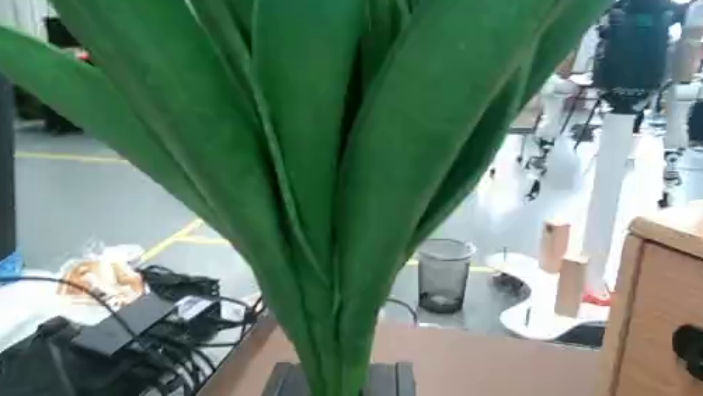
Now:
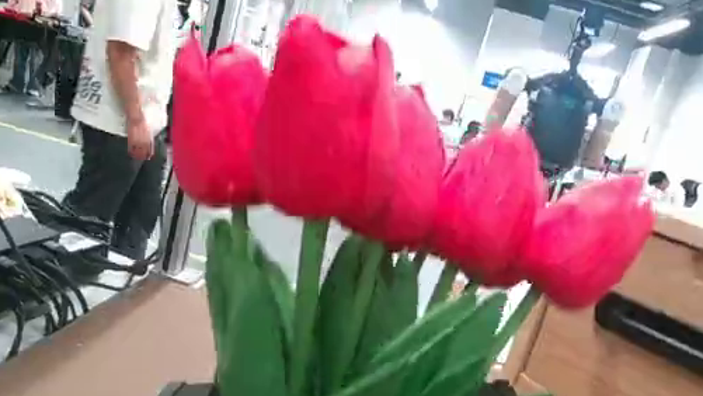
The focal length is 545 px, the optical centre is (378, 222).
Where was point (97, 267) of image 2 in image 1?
[214, 328]
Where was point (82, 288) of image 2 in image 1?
[205, 351]
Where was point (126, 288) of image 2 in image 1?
[242, 339]
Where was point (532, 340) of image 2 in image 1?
[617, 367]
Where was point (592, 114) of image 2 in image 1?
[674, 24]
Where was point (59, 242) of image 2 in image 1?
[178, 313]
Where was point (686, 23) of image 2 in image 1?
out of view
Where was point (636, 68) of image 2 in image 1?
out of view
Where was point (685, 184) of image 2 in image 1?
out of view
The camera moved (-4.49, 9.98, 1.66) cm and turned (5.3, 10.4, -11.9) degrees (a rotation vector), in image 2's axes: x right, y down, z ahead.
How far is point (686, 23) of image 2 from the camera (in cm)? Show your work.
In image 1: out of view, so can't triangulate
Depth by eye ≈ 653.9 cm
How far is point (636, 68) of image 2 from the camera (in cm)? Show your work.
In image 1: out of view, so can't triangulate
Depth by eye ≈ 700.8 cm
